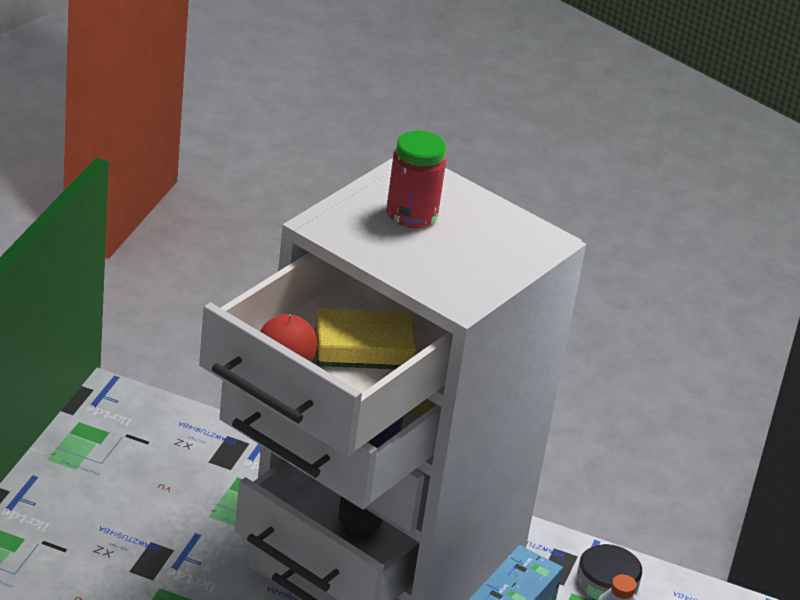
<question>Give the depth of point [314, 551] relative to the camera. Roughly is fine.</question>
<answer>2.7 metres.</answer>
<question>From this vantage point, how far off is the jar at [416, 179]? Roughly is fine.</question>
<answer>2.6 metres.</answer>
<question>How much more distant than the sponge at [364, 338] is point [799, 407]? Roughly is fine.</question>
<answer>1.4 metres.</answer>
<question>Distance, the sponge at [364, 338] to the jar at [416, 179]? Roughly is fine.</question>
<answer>0.2 metres.</answer>
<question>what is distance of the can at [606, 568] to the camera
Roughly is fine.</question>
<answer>3.0 metres.</answer>
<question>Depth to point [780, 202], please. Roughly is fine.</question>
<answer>5.5 metres.</answer>
